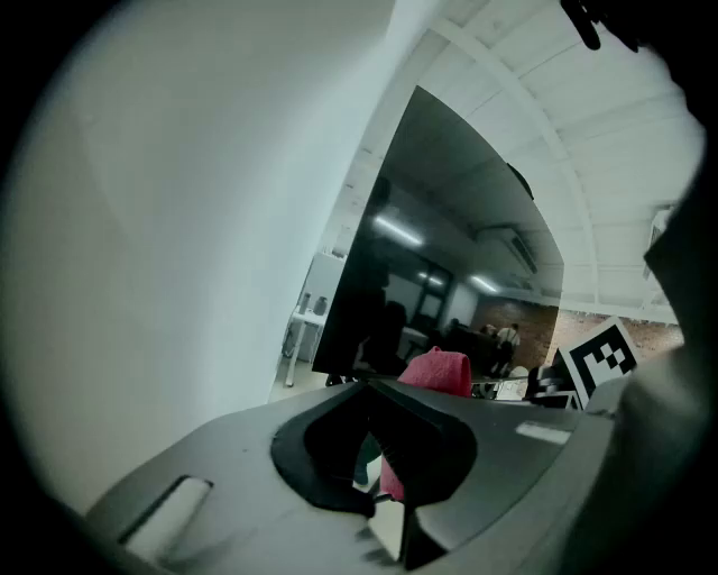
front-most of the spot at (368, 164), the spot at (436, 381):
The spot at (436, 381).
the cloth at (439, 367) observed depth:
14 centimeters.
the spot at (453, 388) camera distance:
12 centimeters.
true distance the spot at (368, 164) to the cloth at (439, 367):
249 centimeters.
